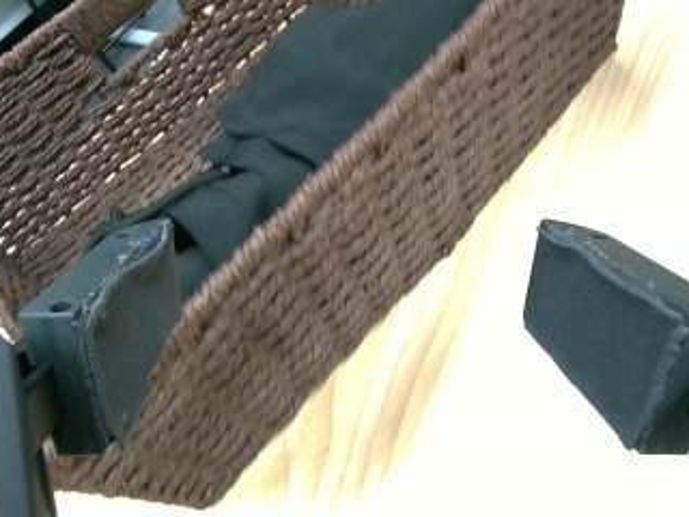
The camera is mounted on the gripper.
Query: Tell me how far into the scene the cloth at pixel (339,74) sits, measured from the camera. No need to be exact.
Result: ~28 cm
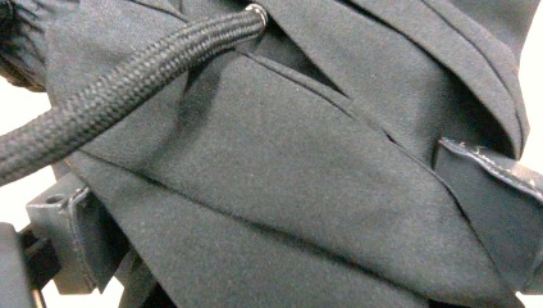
Query: Tell me how far into the scene the surface at (301,267) sits, measured from the camera. No need to be exact.
Result: ~6 cm
